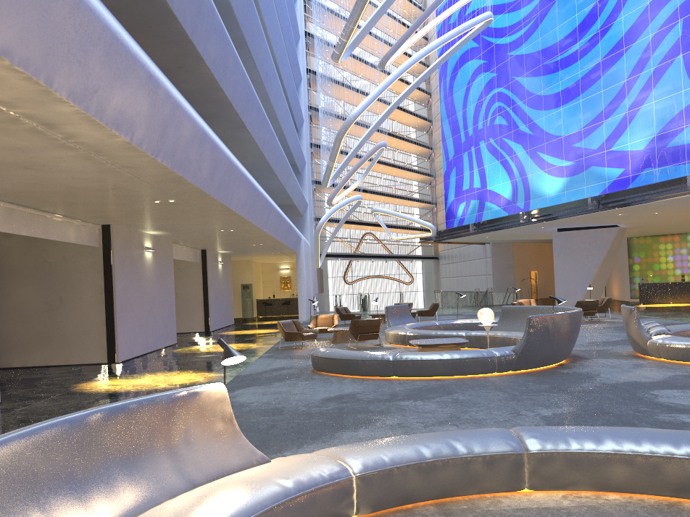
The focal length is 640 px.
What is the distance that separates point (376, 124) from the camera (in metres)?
28.6

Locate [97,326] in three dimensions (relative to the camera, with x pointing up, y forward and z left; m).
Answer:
(-1.69, 15.79, 6.10)

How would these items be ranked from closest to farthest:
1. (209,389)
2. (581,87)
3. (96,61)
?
(209,389) → (96,61) → (581,87)

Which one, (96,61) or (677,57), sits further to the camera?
(677,57)

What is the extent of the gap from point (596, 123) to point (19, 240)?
22.8 metres

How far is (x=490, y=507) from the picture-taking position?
14.9ft

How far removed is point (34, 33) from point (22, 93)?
758 mm

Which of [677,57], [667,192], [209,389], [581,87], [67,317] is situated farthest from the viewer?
[581,87]

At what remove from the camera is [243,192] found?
48.5 feet

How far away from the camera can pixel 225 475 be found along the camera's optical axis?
4.29m

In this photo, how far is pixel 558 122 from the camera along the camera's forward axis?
30.2m

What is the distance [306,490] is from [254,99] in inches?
556

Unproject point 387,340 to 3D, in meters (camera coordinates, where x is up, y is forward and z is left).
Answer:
(-2.24, 17.38, -1.15)

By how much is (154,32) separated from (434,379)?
8460mm

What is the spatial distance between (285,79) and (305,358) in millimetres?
18593

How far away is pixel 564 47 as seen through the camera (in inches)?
1167

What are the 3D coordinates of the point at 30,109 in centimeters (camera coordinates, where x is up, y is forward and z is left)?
(141, 615, 299)

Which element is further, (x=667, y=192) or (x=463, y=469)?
(x=667, y=192)

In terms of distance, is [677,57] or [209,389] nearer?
[209,389]

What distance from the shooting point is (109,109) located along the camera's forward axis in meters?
6.79

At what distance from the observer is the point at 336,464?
4403 mm

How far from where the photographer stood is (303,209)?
124 ft

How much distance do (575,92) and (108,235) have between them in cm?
2190
